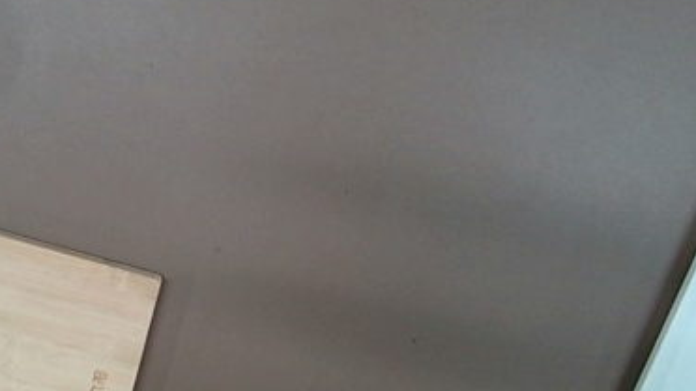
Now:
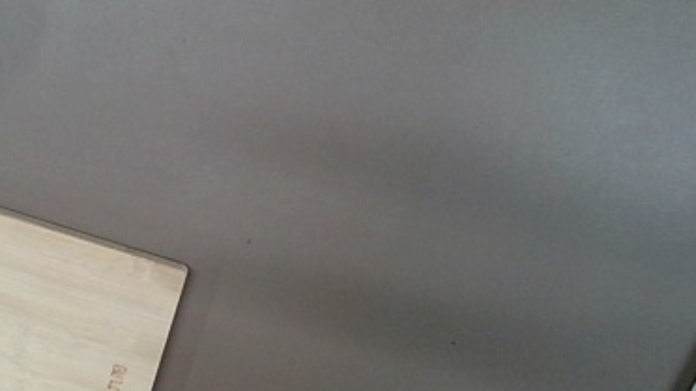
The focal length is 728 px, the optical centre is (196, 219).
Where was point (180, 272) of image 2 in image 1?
[155, 281]
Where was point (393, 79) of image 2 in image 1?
[345, 95]
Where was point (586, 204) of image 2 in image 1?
[530, 205]
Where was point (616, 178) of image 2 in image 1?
[556, 180]
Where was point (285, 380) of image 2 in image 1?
[257, 381]
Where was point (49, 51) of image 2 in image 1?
[27, 79]
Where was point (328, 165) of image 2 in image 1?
[288, 176]
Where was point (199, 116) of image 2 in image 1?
[167, 135]
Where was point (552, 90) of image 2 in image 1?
[492, 101]
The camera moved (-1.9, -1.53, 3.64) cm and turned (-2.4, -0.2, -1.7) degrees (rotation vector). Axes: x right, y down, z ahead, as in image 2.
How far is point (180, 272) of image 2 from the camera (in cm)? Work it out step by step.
Same point in image 1: (155, 281)
Lens distortion: small
Without the rotation = (155, 281) rotated by (2.4, 0.2, 1.7) degrees = (156, 249)
Parallax in x = 156 − 180 = -24 px
Pixels from centre = 156 − 196 = -40 px
Depth = (focal length × move right − pixels from centre × move ahead) / parallax = (728 × (-1.9) − (-40) × 3.64) / (-24) = (-1383.2 − (-145.6)) / (-24) = -1237.6 / (-24) = 51.6 cm
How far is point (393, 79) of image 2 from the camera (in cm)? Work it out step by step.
Same point in image 1: (345, 95)
Lens distortion: small
Without the rotation = (345, 95) rotated by (2.4, 0.2, 1.7) degrees = (353, 68)
Parallax in x = 353 − 393 = -40 px
Pixels from centre = 353 − 196 = 157 px
Depth = (focal length × move right − pixels from centre × move ahead) / parallax = (728 × (-1.9) − 157 × 3.64) / (-40) = (-1383.2 − 571.48) / (-40) = -1954.68 / (-40) = 48.9 cm
